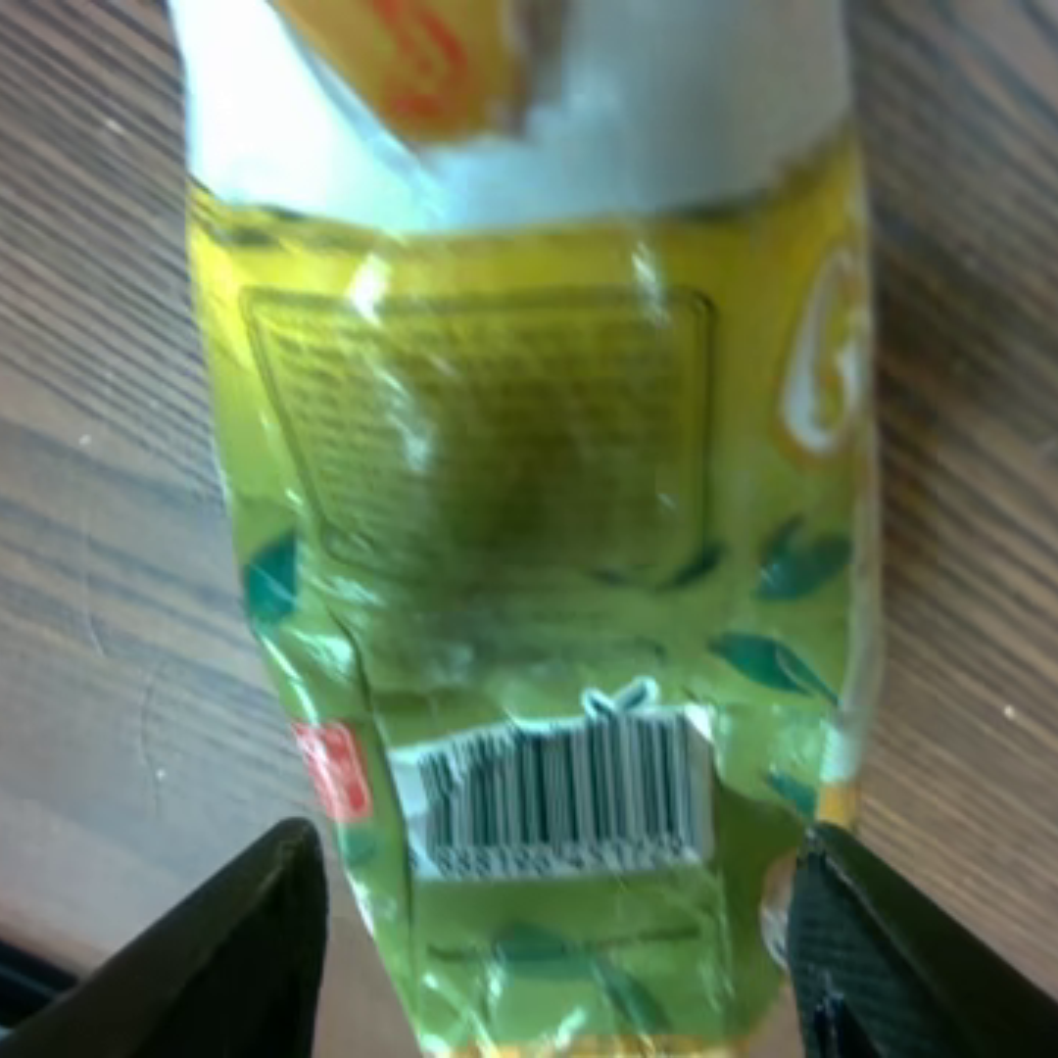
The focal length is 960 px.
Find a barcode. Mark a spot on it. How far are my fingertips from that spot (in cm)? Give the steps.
Where the fingertips would meet: at (550, 875), depth ~ 9.5 cm
Barcode: at (577, 797), depth ~ 9.4 cm
Ahead = object depth - fingertip depth = 9.4 - 9.5 = -0.1 cm
Right of the fingertips ~ 0.3 cm
Down from the fingertips ~ -0.8 cm
Distance = sqrt(ahead**2 + right**2 + down**2) = sqrt((-0.1)**2 + 0.3**2 + (-0.8)**2) = 0.9 cm
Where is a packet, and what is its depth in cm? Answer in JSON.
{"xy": [533, 218], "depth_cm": 7.1}
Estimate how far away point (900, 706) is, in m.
0.141
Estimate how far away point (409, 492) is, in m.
0.080
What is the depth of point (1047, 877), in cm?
15.7
